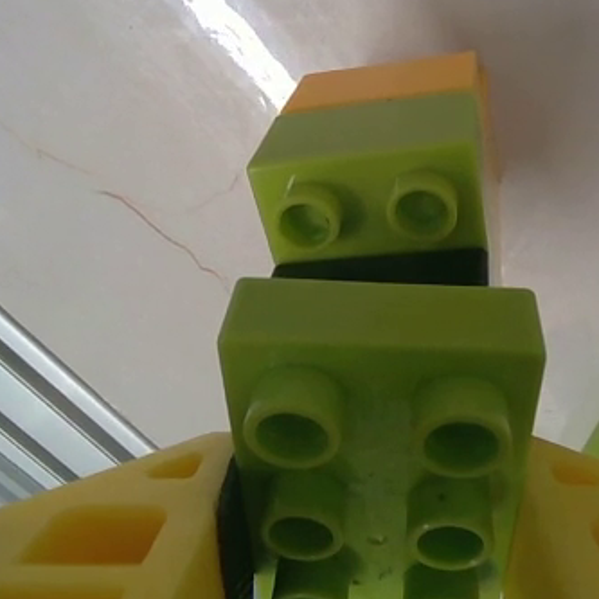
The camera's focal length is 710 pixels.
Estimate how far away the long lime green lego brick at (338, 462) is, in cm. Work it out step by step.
Actual size ≈ 3.1 cm
Opposite edges: (238, 462), (524, 462)
Size in pixels = 524 - 238 = 286 px
Depth = focal length · actual size / size in pixels = 710 · 3.1 / 286 = 7.7 cm
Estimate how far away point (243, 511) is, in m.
0.082
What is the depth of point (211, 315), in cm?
21.6
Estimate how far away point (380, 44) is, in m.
0.166
